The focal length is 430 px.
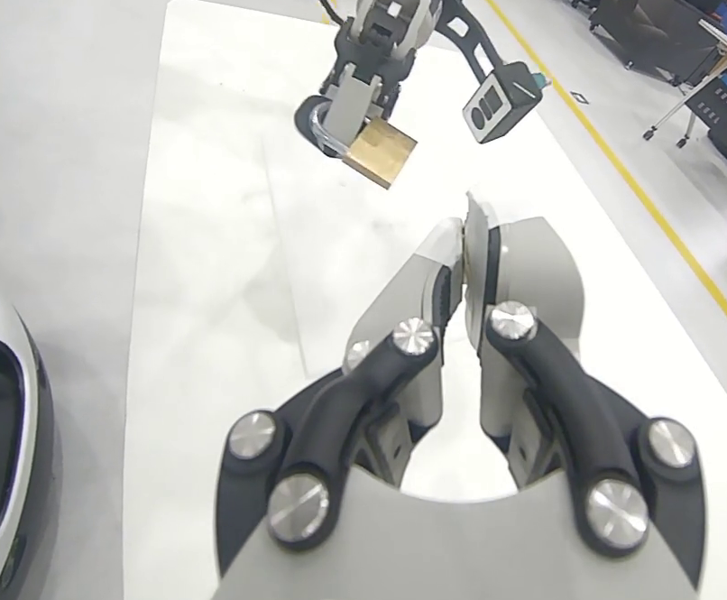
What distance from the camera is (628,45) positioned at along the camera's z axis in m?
3.288

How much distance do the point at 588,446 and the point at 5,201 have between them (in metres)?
1.444

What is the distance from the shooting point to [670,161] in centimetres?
245.8

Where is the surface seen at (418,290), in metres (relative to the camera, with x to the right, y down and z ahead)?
(0.014, -0.002, 0.104)

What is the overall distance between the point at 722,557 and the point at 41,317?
4.021 feet

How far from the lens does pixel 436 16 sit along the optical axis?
27.0 centimetres

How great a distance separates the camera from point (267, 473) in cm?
7.8

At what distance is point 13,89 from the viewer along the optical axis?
1.315 metres

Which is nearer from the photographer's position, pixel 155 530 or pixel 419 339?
pixel 419 339

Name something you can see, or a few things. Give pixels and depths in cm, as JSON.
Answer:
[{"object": "padlock", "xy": [382, 149], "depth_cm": 25.0}]

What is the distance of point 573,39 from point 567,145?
2075 mm

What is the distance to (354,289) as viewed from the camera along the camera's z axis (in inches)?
16.67

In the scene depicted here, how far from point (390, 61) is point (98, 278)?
1.078 m

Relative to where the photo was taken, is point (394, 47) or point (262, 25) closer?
point (394, 47)

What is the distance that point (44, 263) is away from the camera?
1091mm

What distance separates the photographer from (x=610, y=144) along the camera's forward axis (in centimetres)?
231.9

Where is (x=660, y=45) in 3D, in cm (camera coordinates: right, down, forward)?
(263.3, -222.5, 309.8)

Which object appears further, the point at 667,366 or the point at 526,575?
the point at 667,366
